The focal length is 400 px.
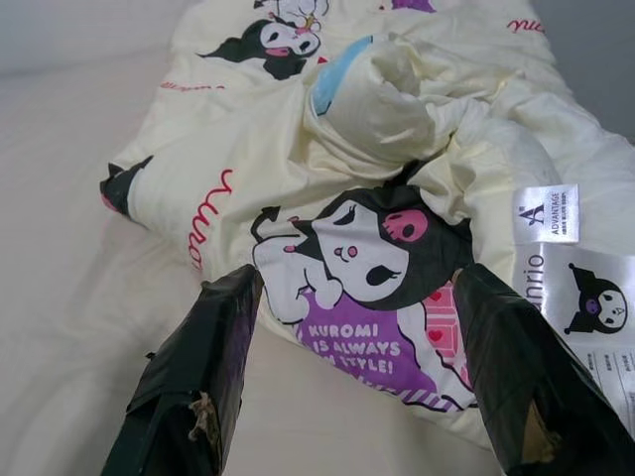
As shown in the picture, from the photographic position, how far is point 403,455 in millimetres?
300

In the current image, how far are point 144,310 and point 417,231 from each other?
11.80 inches

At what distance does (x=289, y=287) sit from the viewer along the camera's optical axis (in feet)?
1.127

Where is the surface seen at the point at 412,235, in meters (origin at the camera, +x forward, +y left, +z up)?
(0.324, -0.076, -0.001)

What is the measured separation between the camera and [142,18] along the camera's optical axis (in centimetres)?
83.3

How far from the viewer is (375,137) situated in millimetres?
334

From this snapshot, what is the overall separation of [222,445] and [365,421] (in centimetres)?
27.7

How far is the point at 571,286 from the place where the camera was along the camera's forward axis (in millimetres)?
223

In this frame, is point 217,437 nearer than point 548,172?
Yes

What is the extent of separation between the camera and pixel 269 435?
1.070 ft

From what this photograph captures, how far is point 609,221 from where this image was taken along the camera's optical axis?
23.4cm

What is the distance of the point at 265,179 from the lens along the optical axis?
383 millimetres

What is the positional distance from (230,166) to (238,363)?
0.335 metres

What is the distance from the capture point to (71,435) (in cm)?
36.1

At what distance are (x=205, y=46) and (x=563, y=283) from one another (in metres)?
0.680

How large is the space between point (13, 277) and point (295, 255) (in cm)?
40.1

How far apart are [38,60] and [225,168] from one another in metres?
0.841

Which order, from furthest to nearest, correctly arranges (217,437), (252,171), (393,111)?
(252,171), (393,111), (217,437)

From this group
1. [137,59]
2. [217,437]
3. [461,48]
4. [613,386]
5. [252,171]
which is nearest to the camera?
[217,437]

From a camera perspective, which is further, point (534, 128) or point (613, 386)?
point (534, 128)

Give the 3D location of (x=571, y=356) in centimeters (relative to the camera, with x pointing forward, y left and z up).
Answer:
(6.8, -4.3, -2.1)

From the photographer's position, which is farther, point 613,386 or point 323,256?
point 323,256

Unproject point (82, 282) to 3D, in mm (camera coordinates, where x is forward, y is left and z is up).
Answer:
(479, 281, -57)
